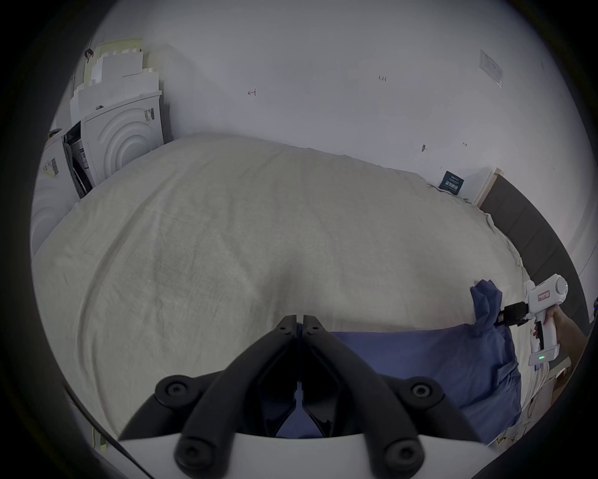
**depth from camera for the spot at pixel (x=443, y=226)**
I'd estimate 46.7 centimeters.

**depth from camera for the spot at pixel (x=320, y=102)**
I'd estimate 69.6 centimeters.

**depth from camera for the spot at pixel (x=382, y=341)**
I'd estimate 19.8 centimeters.

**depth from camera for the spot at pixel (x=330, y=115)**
I'd estimate 73.7 centimeters.

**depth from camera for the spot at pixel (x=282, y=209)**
I'd estimate 38.0 centimeters.

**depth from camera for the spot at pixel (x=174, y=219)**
I'd estimate 31.0 centimeters.

